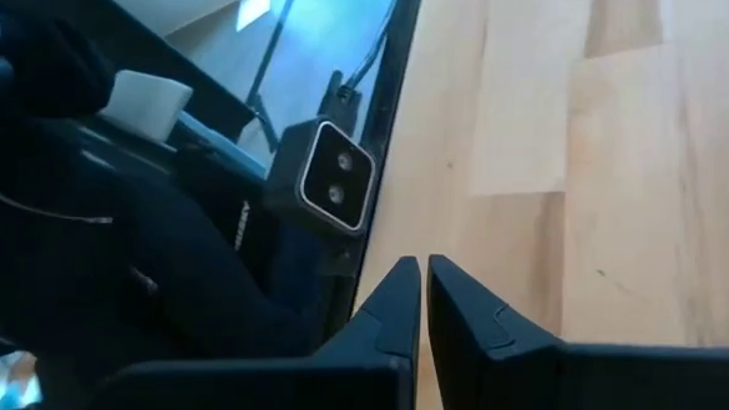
distance camera the spot at (x=218, y=76)
Tell me briefly.
7.6 ft or so.
distance camera the spot at (x=449, y=92)
Tell me briefly.
0.7 ft or so.
distance camera the spot at (x=700, y=206)
Tell me briefly.
0.4 ft or so.
distance camera the spot at (x=224, y=102)
Tell me briefly.
5.8 ft or so.
distance camera the spot at (x=303, y=9)
Tell me briefly.
7.0 ft or so.
distance camera the spot at (x=198, y=61)
Tell me briefly.
8.4 ft or so.
I need to know if the spot at (x=359, y=264) is closer than 0.3 ft to the camera. (yes/no)
No.
Next, the distance between the spot at (x=700, y=206) and the spot at (x=303, y=9). Tell me briefly.
It's about 7.5 ft.
